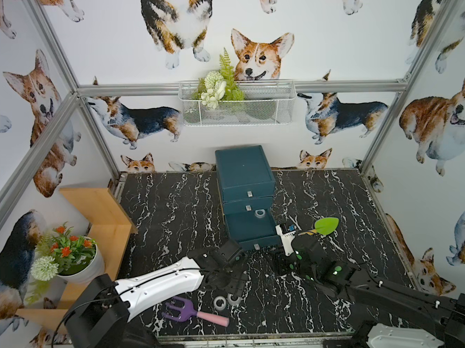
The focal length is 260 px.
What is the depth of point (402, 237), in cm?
103.0
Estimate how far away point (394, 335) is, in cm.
59.4
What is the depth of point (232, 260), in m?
0.67
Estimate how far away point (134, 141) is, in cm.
113.7
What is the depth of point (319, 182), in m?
1.21
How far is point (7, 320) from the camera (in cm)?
64.1
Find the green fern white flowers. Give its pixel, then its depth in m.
(215, 87), 0.807 m
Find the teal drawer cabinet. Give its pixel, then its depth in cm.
(246, 181), 89.3 cm
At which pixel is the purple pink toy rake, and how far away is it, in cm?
(188, 311), 84.1 cm
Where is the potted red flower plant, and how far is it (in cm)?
(79, 259), 76.1 cm
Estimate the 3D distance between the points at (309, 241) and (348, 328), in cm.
37.9
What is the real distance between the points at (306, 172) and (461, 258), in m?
0.64
